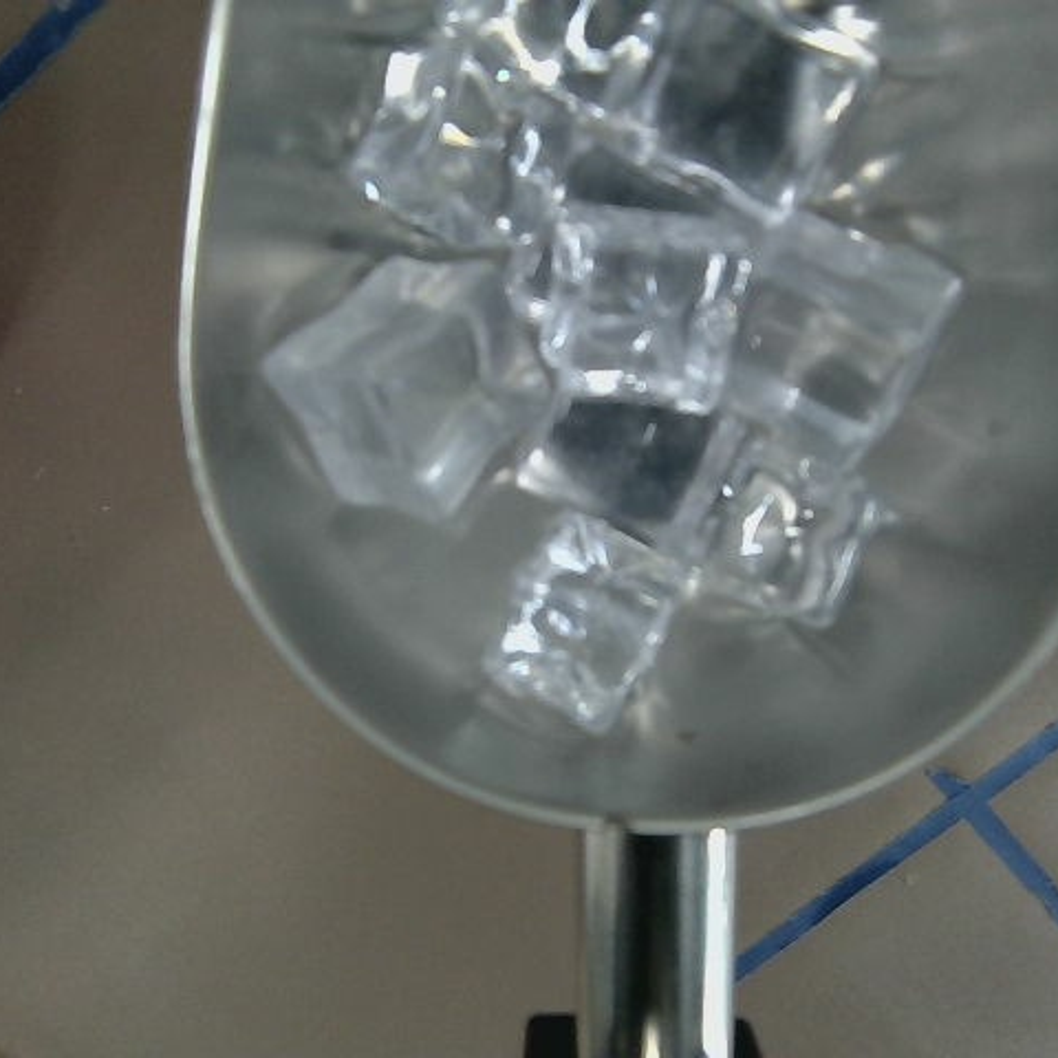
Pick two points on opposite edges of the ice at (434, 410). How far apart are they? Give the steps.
Physical size ≈ 4.0 cm
Edges: (360, 288), (478, 481)
Apparent size = √((478 - 360)² + (481 - 288)²) = 226 px
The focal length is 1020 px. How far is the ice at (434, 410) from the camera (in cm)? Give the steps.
Distance from the camera = focal length · physical size / apparent size = 1020 · 4.0 / 226 = 18.1 cm
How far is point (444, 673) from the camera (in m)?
0.15
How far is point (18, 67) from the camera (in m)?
0.29
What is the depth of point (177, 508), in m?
0.33
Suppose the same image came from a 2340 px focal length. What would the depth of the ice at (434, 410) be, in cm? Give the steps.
Distance from the camera = focal length · physical size / apparent size = 2340 · 4.0 / 226 = 41.4 cm
